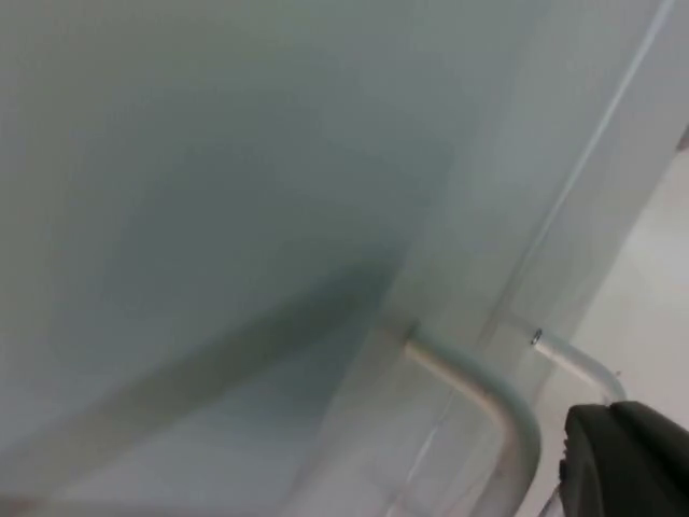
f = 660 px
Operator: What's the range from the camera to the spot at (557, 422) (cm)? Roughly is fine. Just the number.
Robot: 24
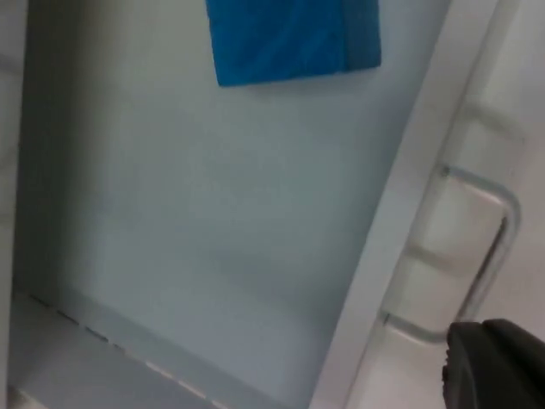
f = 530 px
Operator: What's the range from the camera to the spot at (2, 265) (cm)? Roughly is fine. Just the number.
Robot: 24
